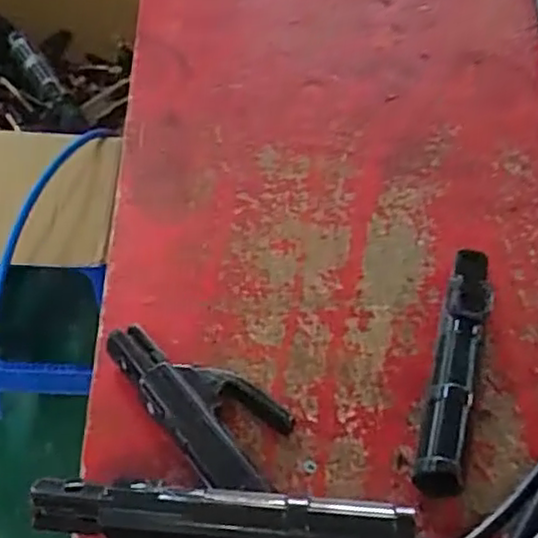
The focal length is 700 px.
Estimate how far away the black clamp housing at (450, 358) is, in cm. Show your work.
Edge pixels: (473, 249), (434, 498)
Real size ~ 16.3 cm
Apparent size = sqrt((473 - 434)**2 + (498 - 249)**2) = 252 px
Depth = focal length * real size / apparent size = 700 * 16.3 / 252 = 45.3 cm
